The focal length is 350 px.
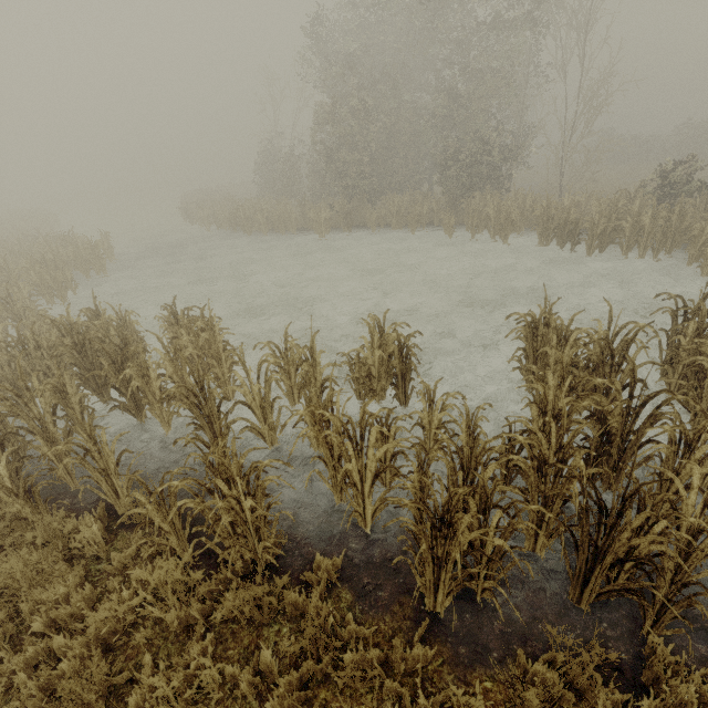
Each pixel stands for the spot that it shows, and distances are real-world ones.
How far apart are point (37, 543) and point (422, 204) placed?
1921 cm

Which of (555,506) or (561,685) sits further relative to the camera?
(555,506)

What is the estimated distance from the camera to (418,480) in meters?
4.37

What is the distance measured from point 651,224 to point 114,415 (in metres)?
16.5

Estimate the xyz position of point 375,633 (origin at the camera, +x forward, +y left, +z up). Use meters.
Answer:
(3.57, -0.22, -2.82)

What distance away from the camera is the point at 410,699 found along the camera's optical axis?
3115 mm

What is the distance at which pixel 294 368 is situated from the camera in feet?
21.8

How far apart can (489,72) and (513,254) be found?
11.9 metres

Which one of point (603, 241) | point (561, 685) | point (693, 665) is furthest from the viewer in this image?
point (603, 241)

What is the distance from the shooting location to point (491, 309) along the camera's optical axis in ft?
33.6

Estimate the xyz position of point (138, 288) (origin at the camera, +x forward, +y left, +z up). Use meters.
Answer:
(15.31, 9.31, 2.85)

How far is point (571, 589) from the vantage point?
3613mm

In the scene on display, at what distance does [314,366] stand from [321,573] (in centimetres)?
301

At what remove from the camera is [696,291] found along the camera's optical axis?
9852 mm

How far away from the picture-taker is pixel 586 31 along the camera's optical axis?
1653 centimetres

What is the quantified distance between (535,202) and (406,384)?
15323 mm

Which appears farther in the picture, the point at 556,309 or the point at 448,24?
the point at 448,24

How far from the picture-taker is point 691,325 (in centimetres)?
553

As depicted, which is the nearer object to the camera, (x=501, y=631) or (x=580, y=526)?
(x=580, y=526)

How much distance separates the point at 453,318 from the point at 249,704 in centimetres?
881

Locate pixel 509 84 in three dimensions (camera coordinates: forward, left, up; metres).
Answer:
(18.62, -8.18, 14.17)

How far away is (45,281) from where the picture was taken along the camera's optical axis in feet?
44.8

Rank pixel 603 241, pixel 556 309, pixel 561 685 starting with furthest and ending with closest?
1. pixel 603 241
2. pixel 556 309
3. pixel 561 685
